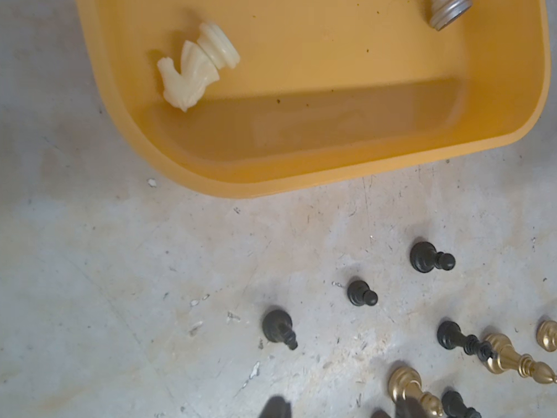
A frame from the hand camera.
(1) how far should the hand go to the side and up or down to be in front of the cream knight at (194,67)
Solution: 6.7 cm left / 5.7 cm up.
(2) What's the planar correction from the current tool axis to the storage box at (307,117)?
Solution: 1.3 cm left / 2.5 cm up.
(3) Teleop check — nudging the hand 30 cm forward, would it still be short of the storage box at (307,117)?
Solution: No.
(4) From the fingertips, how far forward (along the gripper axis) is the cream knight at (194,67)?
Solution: 12.9 cm.
